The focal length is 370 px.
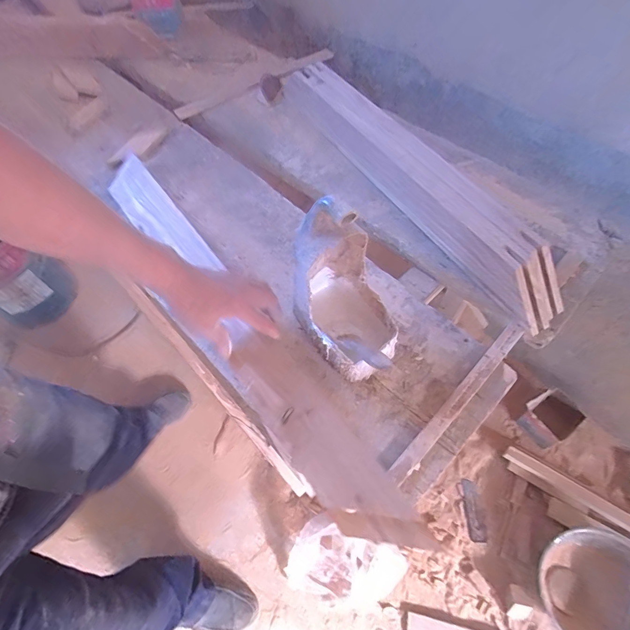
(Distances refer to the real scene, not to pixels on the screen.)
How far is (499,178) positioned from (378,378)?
0.534 m

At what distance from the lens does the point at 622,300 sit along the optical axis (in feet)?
2.780

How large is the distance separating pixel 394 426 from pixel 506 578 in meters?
0.791

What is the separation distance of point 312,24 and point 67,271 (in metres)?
1.213

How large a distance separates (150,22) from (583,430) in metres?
1.790

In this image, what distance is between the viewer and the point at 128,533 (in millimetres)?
1052

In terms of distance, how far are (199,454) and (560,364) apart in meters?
1.112

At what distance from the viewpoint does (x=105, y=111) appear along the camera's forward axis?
3.045 feet

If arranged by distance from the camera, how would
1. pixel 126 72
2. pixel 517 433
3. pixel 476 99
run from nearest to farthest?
pixel 476 99 → pixel 126 72 → pixel 517 433

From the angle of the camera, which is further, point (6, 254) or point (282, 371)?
point (6, 254)

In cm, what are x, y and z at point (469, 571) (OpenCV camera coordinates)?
(39.9, 66.1, 96.2)

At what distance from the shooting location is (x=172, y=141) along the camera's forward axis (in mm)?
856

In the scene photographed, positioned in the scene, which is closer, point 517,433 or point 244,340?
point 244,340

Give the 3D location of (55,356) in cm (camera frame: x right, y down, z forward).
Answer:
(-91.8, 14.5, 131.8)

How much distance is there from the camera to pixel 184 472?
1.126m

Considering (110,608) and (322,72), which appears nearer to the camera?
(110,608)

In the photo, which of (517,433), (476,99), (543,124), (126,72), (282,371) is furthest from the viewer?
(517,433)

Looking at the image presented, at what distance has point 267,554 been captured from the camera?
3.301 feet

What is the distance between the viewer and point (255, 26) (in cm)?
141.8

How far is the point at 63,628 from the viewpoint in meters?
0.455

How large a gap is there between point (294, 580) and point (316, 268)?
86.5 cm

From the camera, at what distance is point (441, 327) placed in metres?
0.572

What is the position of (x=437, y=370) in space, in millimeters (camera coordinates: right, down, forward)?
(175, 79, 535)
